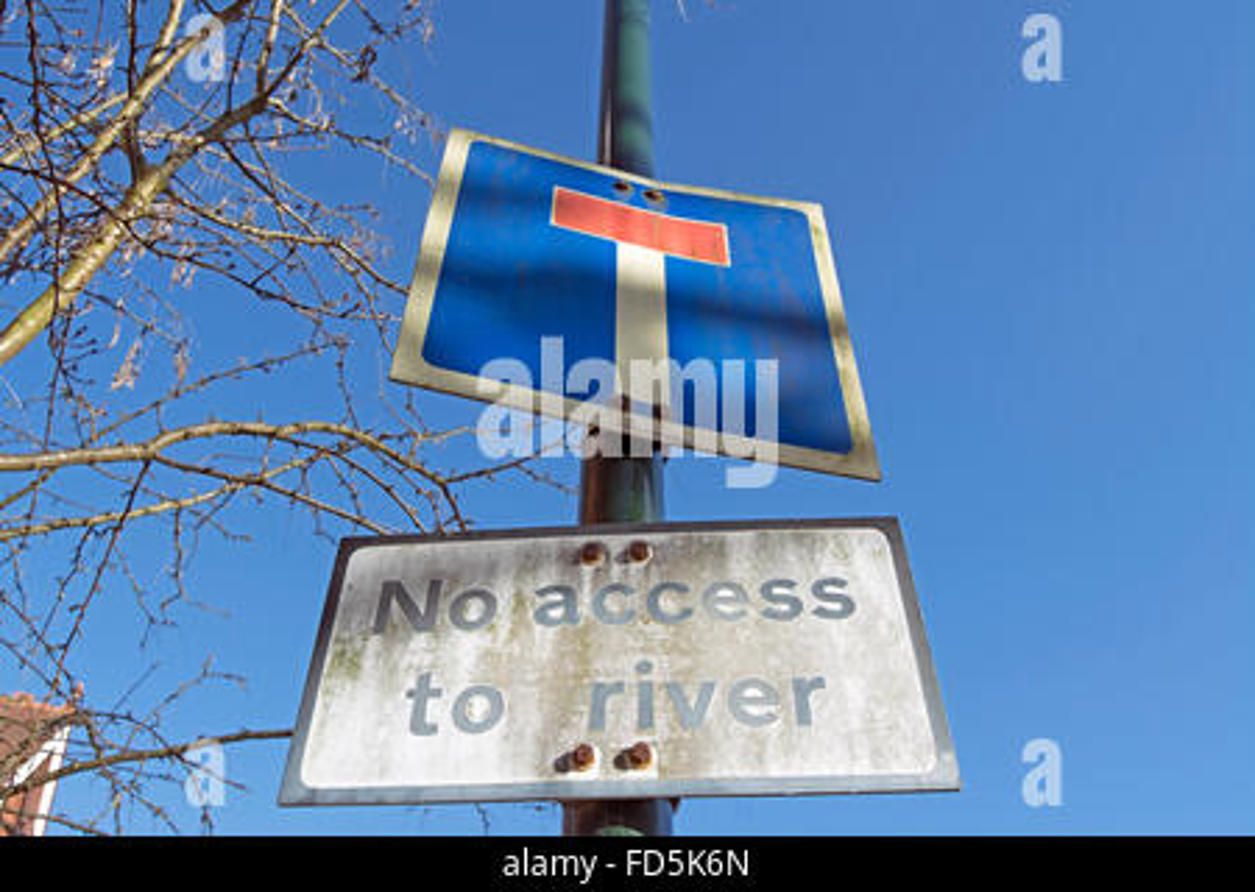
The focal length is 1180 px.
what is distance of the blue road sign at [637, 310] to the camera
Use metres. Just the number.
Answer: 1.22
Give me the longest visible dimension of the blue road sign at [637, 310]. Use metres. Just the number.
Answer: 0.48
